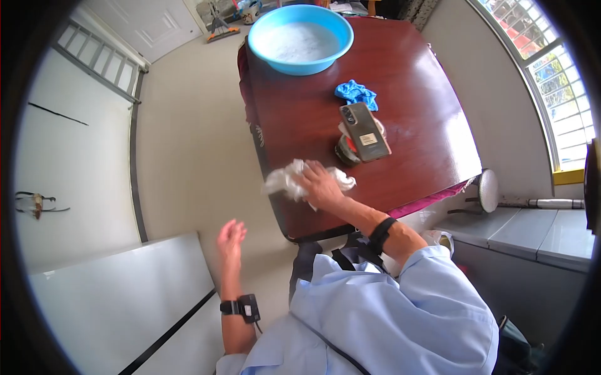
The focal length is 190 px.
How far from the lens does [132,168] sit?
4.036ft

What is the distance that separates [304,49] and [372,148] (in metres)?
0.45

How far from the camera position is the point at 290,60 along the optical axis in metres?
0.54

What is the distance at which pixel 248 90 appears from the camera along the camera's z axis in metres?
0.61

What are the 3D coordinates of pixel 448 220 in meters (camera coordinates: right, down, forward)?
(1.071, 0.258, 1.164)

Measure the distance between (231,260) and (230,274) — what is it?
0.122ft

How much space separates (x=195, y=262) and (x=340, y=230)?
108.4 cm

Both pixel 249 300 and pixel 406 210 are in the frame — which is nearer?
pixel 249 300

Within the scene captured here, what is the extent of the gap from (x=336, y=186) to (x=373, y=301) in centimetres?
34.2

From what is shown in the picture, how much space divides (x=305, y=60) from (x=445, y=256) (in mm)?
668

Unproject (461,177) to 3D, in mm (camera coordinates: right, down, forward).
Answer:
(617, -39, 591)

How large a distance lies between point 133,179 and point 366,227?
6.376ft

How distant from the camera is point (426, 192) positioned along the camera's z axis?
1.900 feet

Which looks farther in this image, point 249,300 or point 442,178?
point 442,178

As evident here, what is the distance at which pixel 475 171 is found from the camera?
1.913 ft

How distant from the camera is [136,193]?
4.024ft

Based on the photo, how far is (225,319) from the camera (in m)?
0.34

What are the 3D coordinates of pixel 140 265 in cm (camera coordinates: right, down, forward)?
(-97.6, 45.5, 72.4)

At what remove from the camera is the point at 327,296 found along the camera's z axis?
31.0cm

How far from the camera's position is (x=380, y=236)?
0.39 meters
